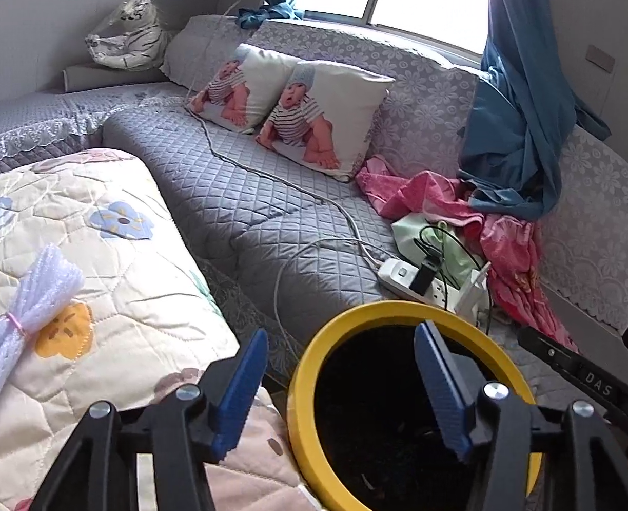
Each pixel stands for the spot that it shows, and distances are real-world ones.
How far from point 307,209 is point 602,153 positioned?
917mm

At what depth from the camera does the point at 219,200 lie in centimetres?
65.4

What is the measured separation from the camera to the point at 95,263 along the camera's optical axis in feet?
0.822

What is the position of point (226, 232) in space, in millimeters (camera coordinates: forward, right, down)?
(610, -175, -45)

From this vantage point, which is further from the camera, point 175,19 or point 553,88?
point 175,19

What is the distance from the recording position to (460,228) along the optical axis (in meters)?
0.619

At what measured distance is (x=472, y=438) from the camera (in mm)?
60

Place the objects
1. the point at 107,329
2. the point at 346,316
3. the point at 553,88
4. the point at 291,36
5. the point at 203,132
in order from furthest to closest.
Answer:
the point at 291,36 → the point at 203,132 → the point at 553,88 → the point at 346,316 → the point at 107,329

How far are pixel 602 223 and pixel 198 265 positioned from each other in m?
1.084

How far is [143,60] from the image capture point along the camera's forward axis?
153.3cm

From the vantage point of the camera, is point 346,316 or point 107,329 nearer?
point 107,329

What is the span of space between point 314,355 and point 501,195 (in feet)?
1.971

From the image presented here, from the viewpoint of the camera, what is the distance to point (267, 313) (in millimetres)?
574

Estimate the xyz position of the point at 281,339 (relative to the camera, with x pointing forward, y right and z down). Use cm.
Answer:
(55.2, -5.9, 15.0)

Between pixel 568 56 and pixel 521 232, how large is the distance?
0.896m

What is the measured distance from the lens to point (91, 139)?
3.334ft

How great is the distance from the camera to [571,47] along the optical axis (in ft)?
2.305
